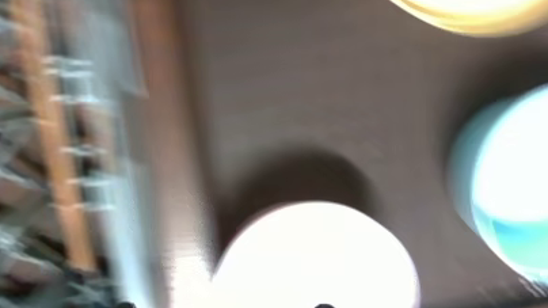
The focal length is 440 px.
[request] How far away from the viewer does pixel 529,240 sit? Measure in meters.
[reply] I'd estimate 0.331 m.
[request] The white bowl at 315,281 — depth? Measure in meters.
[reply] Roughly 0.297 m.
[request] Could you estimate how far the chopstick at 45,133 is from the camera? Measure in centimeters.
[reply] Maybe 25.2 cm.
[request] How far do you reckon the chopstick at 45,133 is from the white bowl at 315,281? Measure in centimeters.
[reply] Just about 19.7 cm.
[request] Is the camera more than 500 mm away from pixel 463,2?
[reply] No.
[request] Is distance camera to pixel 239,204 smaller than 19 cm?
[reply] No.
